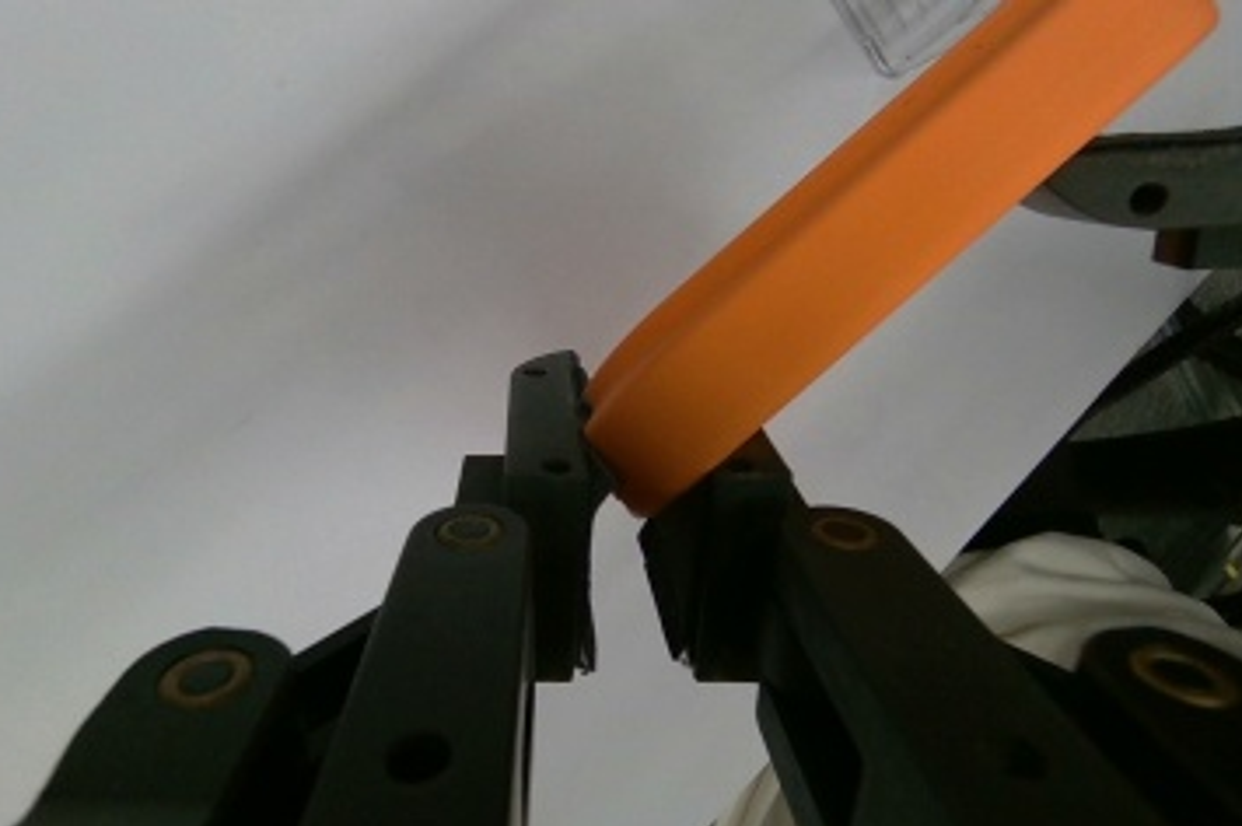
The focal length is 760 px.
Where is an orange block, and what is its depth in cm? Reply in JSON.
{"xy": [1061, 61], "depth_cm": 7.7}
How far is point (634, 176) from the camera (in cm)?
23.7
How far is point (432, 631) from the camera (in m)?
0.062
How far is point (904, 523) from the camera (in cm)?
27.5
